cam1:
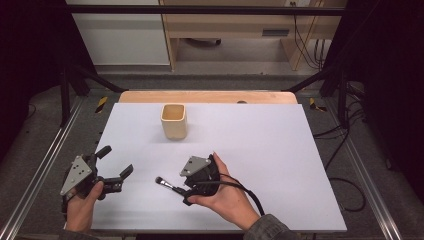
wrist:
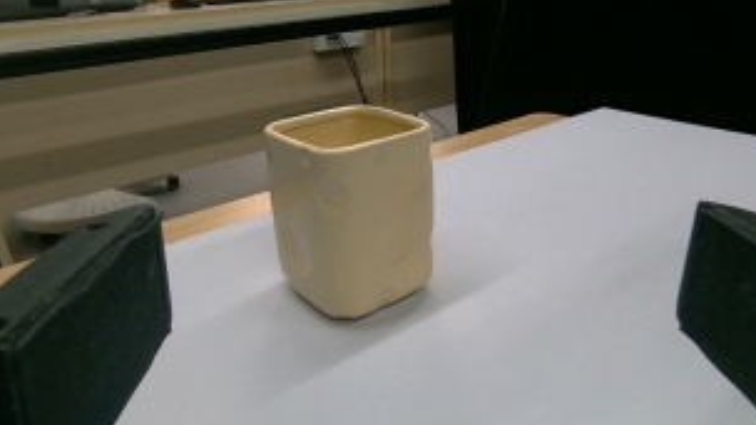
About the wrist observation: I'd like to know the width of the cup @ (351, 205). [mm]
94 mm.
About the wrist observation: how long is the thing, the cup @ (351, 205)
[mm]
136 mm.
